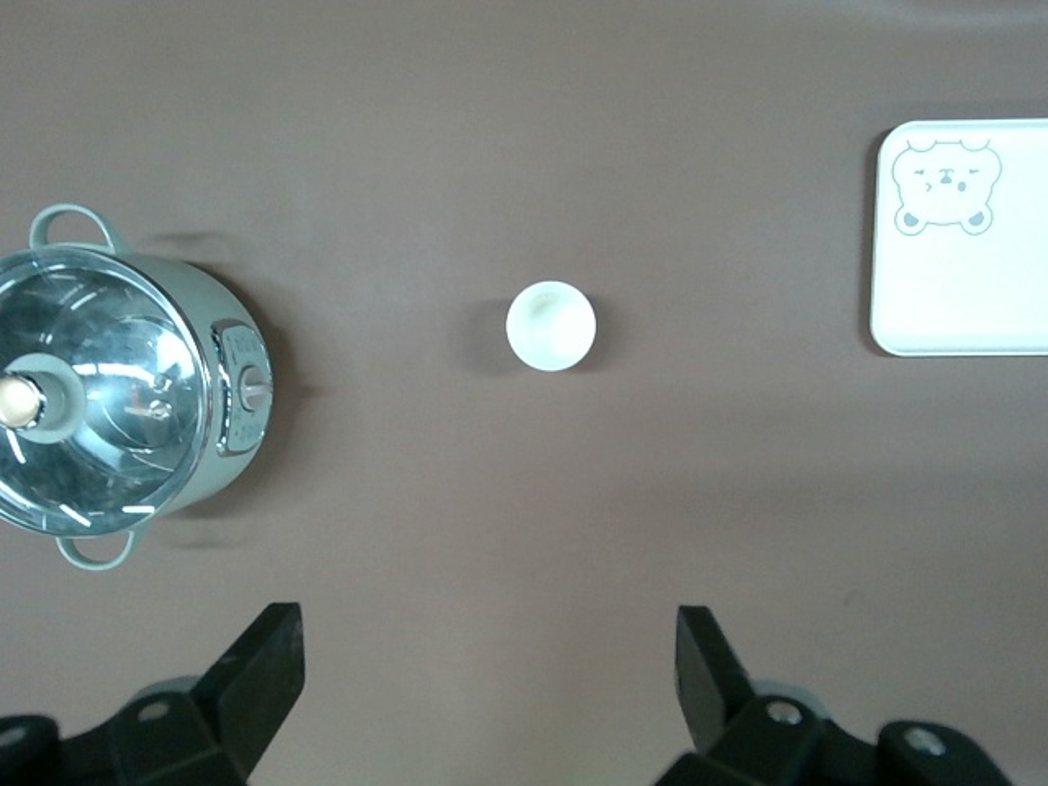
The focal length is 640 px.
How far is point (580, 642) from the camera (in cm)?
66.8
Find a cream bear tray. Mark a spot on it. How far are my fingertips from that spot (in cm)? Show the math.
Where the fingertips would meet: pixel (489, 640), depth ≈ 16.4 cm
Cream bear tray: pixel (962, 184), depth ≈ 60.3 cm
Forward = object depth − fingertip depth = 60.3 − 16.4 = 43.9 cm
Right of the fingertips ≈ 42.5 cm
Down from the fingertips ≈ -26.9 cm
Straight-line distance = √(forward² + right² + down²) = √(43.9² + 42.5² + (-26.9)²) = 66.8 cm
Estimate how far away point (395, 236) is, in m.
0.629
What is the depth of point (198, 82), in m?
0.618
